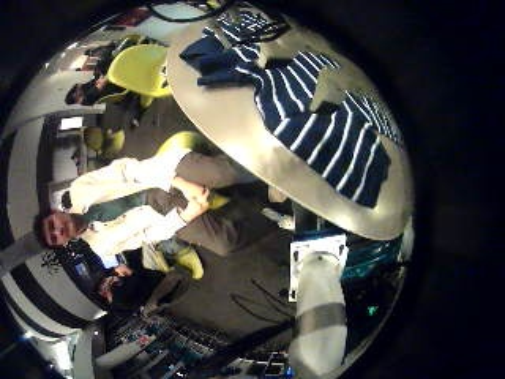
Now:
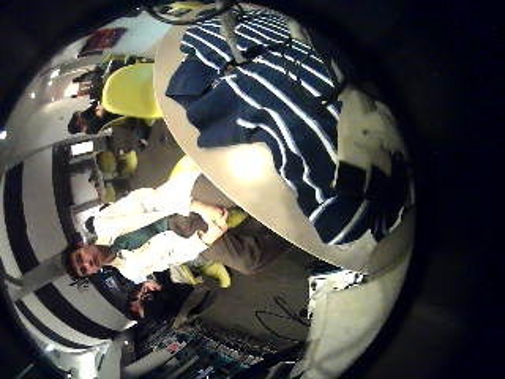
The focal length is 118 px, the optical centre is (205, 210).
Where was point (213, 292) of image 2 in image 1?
[185, 282]
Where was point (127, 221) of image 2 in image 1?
[104, 190]
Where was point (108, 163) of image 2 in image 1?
[95, 138]
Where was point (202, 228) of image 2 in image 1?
[182, 205]
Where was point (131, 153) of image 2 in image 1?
[120, 133]
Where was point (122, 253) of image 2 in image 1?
[94, 225]
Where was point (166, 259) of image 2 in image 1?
[140, 236]
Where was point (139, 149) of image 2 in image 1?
[129, 129]
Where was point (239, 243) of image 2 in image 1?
[217, 225]
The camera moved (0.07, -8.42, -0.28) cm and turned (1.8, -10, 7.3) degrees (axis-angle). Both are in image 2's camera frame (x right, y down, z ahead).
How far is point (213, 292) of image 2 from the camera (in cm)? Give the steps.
Match in image 1: (185, 282)
Lens distortion: too large to triangulate
Estimated depth ≈ 120.9 cm
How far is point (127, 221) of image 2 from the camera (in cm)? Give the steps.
Match in image 1: (104, 190)
Lens distortion: too large to triangulate
Estimated depth ≈ 51.6 cm
